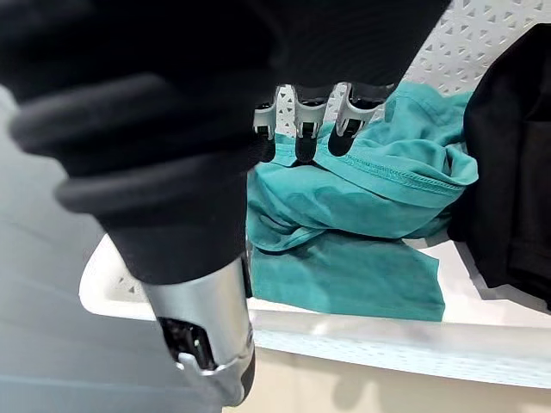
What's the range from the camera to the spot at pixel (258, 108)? 4.5 in, roughly.
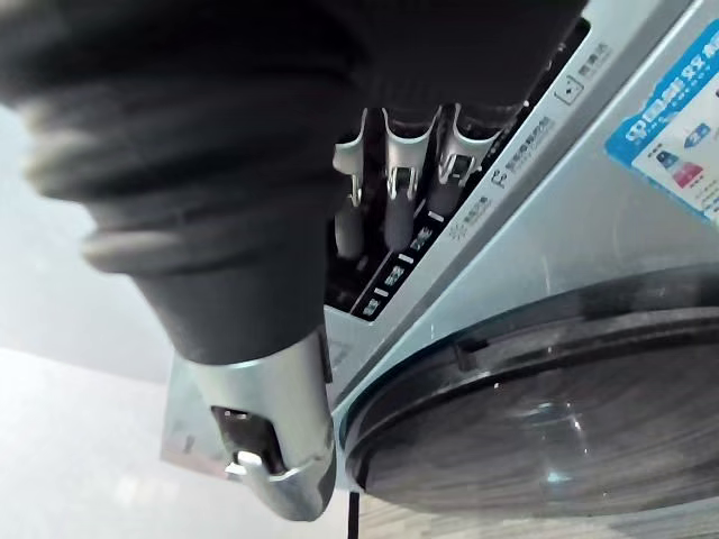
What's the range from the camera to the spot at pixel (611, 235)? 5.2 in, roughly.
